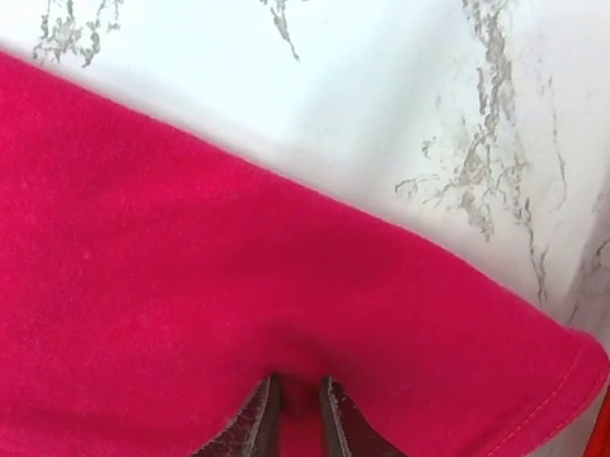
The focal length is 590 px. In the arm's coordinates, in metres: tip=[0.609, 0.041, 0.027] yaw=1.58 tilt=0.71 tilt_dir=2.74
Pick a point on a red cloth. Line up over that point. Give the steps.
Red cloth: at (69, 284)
Spot straight below the gripper: (291, 388)
Error right in the picture ≈ -0.052 m
Error up in the picture ≈ 0.030 m
Picture right, in the arm's axes = (cos(yaw), sin(yaw)) = (cos(1.58), sin(1.58)) = (-0.009, 1.000)
Picture up, in the arm's axes = (-sin(yaw), cos(yaw)) = (-1.000, -0.009)
Move = error right × picture right + error up × picture up = -0.052 × (-0.009, 1.000) + 0.030 × (-1.000, -0.009) = (-0.030, -0.052) m
New position = tip + move = (0.609, 0.041) + (-0.030, -0.052) = (0.579, -0.011) m
Distance to move = √((-0.030)² + (-0.052)²) = 0.060 m
Already lined up (within 0.02 m)? 0.060 ≥ 0.02, so no
